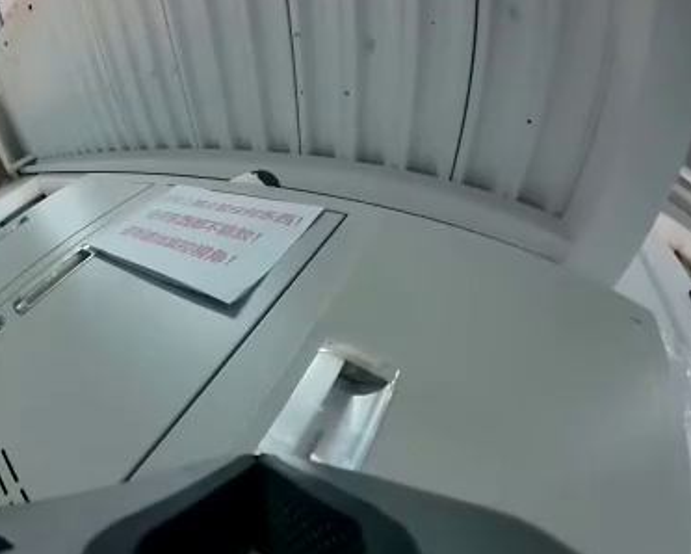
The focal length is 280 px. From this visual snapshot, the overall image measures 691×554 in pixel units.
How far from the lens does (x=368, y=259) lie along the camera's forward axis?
0.744 feet

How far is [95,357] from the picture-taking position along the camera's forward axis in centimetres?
12.8

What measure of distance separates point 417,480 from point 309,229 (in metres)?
0.20

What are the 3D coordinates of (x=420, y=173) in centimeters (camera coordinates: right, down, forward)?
(34.7, -46.0, 129.8)

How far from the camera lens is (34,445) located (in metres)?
0.07

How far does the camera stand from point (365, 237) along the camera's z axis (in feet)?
0.82

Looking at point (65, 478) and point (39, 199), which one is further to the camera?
point (39, 199)

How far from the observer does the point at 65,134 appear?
184.5 cm

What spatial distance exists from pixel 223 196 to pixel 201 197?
0.091 feet

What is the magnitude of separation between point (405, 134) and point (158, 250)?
1.22 meters

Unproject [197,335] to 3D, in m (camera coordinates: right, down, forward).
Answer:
(-0.090, 0.035, 0.154)

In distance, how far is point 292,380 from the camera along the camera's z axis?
14.1 centimetres

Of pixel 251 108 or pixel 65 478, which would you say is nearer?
pixel 65 478

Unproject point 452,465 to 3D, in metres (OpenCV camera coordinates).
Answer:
(0.055, 0.085, 0.118)

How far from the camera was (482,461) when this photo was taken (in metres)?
0.12

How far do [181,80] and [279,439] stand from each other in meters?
1.91

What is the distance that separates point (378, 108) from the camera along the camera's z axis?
3.899ft

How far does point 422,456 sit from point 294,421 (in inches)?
2.51

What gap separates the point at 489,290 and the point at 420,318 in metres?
0.07

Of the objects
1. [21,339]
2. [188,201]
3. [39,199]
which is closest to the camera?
[21,339]

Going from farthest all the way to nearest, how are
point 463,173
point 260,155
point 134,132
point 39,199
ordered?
point 39,199 → point 134,132 → point 260,155 → point 463,173

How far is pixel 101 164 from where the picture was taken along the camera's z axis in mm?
1675

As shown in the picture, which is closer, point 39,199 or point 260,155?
point 260,155
